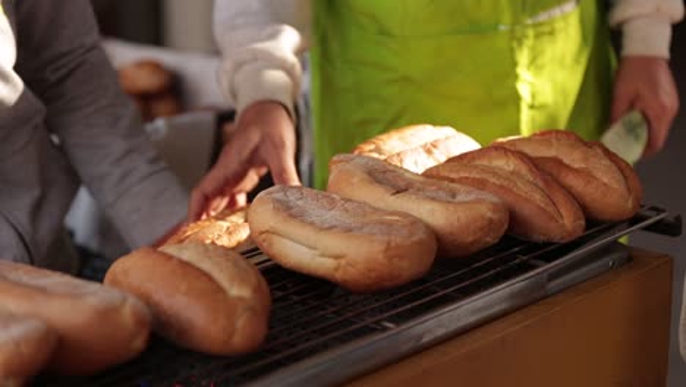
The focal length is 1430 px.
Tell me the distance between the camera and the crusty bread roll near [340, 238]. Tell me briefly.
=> The depth is 1.31 m.
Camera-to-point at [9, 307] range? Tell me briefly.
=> 1.20 m.
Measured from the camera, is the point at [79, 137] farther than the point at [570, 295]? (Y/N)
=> Y
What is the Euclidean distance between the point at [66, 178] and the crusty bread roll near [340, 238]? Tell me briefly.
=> Just about 0.71 m.
